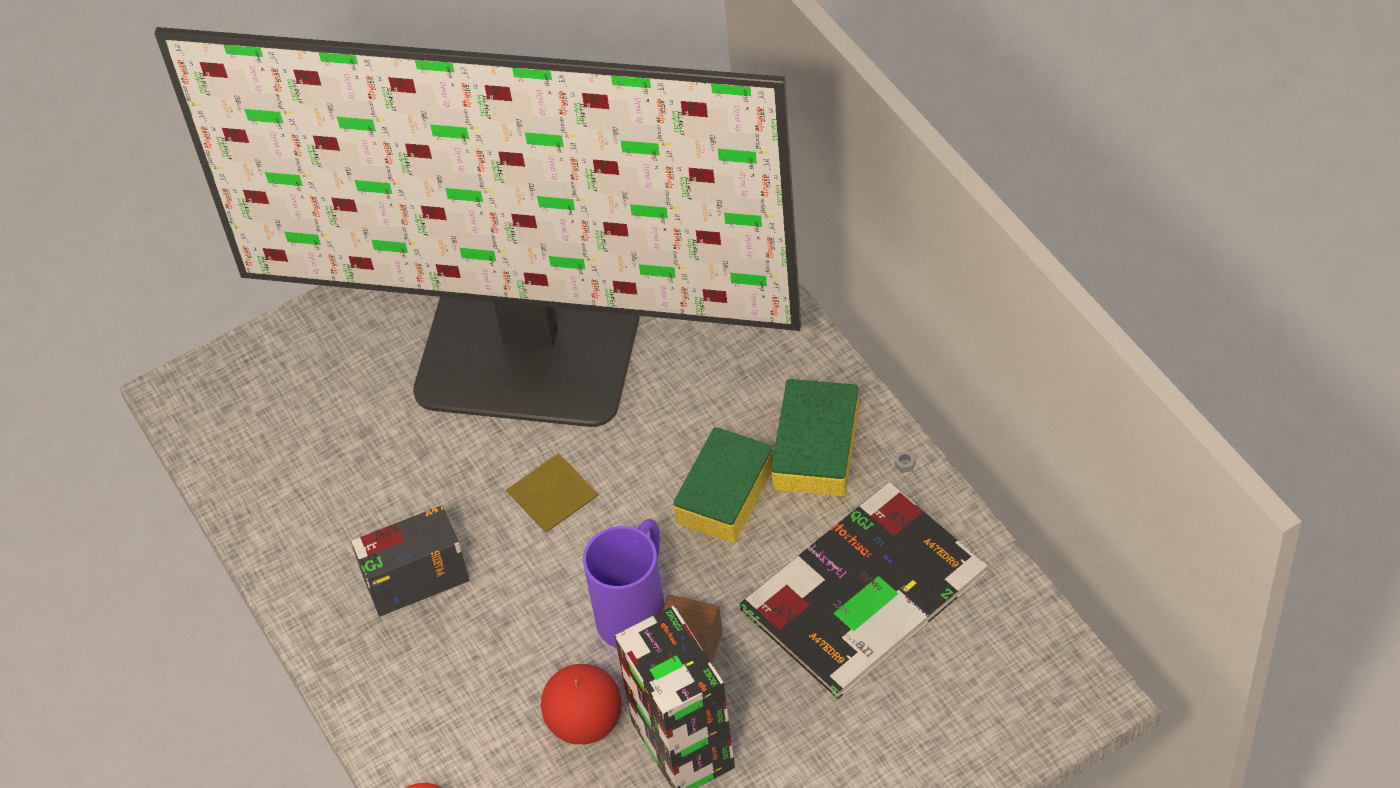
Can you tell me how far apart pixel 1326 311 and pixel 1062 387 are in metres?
1.359

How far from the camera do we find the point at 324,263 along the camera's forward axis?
258.0 cm

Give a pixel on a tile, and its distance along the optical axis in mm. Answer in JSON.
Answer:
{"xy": [552, 492], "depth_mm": 2549}

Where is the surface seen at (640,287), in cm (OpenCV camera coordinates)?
(-6.0, -10.7, 251.9)

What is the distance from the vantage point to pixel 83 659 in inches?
137.85

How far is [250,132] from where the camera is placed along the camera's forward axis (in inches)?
95.53

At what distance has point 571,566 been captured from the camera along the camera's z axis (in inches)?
98.38

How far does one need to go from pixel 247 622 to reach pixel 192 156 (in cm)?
90.1

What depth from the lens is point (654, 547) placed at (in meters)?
2.368

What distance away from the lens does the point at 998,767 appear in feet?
7.658

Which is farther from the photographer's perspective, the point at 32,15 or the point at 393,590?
the point at 32,15

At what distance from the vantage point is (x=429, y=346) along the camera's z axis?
2.662 m

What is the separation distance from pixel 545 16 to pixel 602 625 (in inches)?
77.10

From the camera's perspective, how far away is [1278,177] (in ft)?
12.644

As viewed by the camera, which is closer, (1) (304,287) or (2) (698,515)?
(2) (698,515)

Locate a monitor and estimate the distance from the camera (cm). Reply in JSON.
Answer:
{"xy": [500, 200], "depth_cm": 244.4}

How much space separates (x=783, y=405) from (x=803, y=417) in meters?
0.026

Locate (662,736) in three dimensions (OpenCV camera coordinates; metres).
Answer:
(-0.034, 0.310, 2.262)

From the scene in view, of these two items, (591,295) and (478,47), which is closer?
(591,295)
